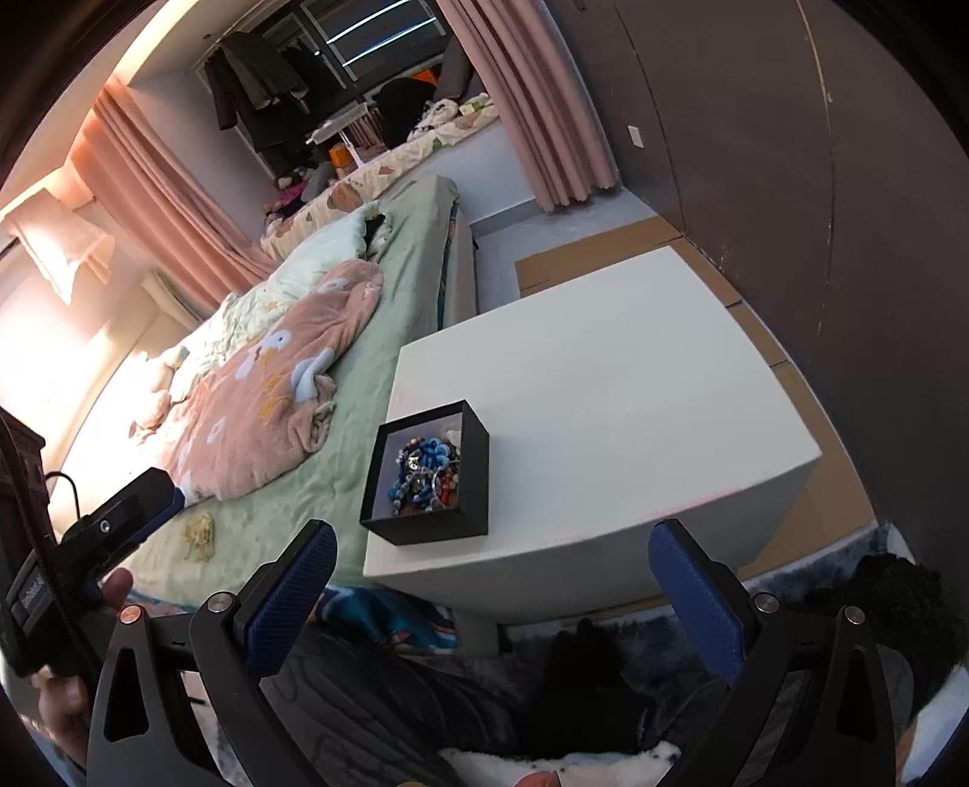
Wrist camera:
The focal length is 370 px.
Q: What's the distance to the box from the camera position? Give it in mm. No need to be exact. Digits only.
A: 300
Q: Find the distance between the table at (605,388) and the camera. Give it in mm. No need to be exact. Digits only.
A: 355
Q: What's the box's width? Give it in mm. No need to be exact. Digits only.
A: 118
